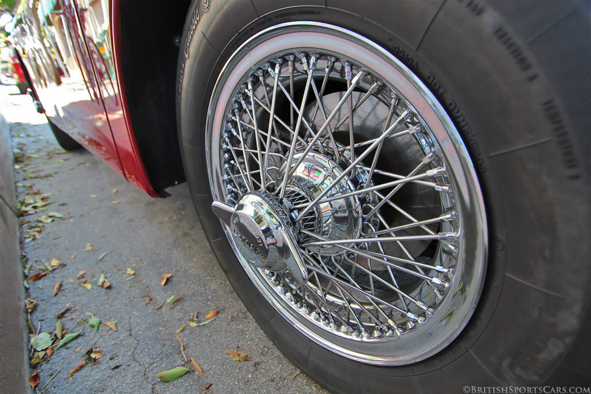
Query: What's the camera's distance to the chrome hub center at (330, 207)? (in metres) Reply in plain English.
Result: It's 0.464 meters away.
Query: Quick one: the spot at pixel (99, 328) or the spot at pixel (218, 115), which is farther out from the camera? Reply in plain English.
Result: The spot at pixel (99, 328).
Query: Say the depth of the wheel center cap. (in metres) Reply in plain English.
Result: Around 0.480 meters.
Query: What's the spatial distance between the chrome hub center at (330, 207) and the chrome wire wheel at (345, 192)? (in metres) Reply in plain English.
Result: They're about 0.025 meters apart.
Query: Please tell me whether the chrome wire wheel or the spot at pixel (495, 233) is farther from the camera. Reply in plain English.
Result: The chrome wire wheel is the more distant one.
